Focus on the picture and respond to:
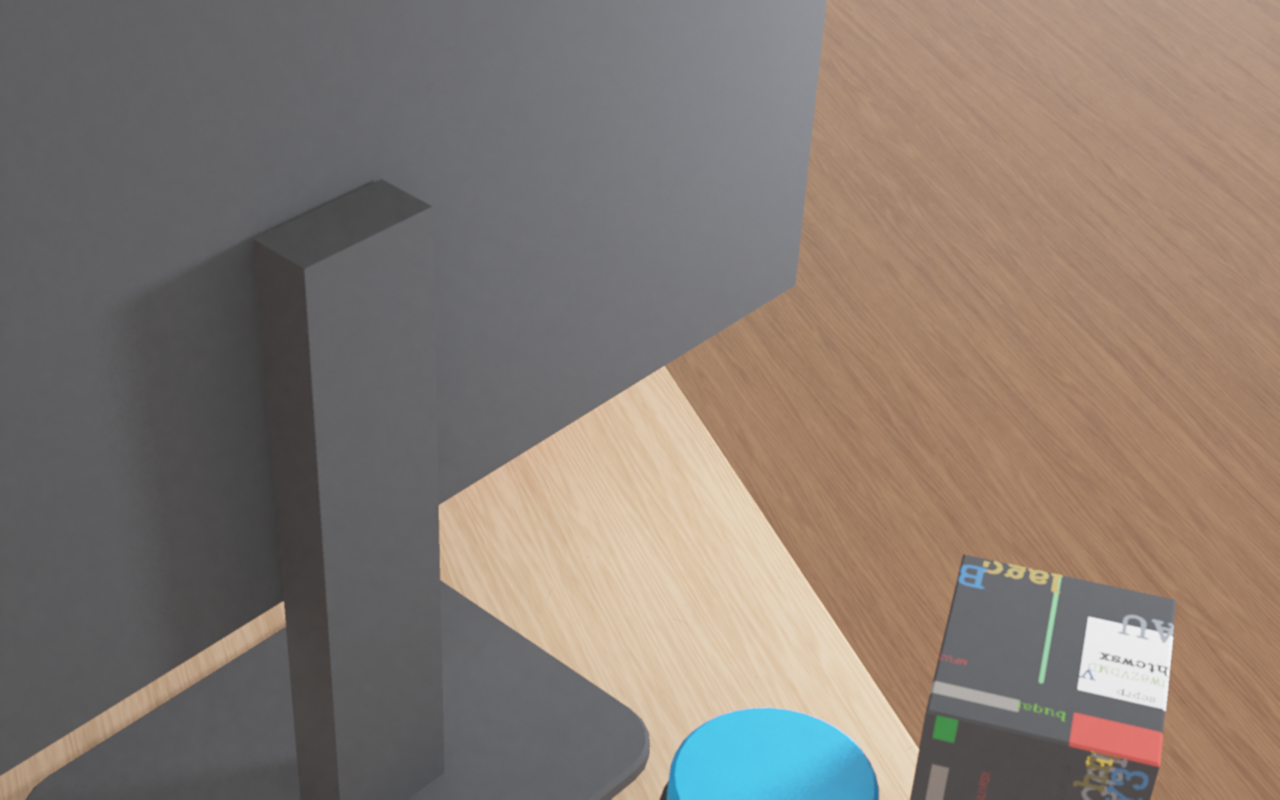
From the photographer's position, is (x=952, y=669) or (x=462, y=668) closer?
(x=952, y=669)

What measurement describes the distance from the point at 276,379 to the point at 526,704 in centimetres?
24.3

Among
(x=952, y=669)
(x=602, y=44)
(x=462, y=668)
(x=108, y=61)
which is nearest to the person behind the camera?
(x=108, y=61)

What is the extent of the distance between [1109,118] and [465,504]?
2.425 metres

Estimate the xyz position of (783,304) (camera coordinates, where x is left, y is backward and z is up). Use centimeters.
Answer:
(-19.7, -270.0, 13.1)

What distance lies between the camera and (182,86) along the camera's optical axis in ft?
1.913

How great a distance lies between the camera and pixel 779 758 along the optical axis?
0.650m

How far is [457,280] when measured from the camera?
0.722m

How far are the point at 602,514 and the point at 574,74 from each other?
0.985 feet

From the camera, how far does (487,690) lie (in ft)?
2.790

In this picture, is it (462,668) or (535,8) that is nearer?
(535,8)

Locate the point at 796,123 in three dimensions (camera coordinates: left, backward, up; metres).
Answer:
(-0.068, -0.853, 0.120)

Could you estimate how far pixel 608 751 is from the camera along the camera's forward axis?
0.825 metres

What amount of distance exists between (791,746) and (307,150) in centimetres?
25.2

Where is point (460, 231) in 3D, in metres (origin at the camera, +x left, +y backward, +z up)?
(0.065, -0.711, 0.061)

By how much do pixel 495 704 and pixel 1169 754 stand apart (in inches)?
53.95

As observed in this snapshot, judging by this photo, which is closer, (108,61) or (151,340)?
(108,61)

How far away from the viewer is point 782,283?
0.904 meters

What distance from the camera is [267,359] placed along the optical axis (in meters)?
0.657

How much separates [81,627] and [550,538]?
331 mm

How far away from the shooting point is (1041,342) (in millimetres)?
2653

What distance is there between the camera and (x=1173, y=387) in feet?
8.469

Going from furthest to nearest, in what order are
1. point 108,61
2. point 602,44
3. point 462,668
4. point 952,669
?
1. point 462,668
2. point 602,44
3. point 952,669
4. point 108,61
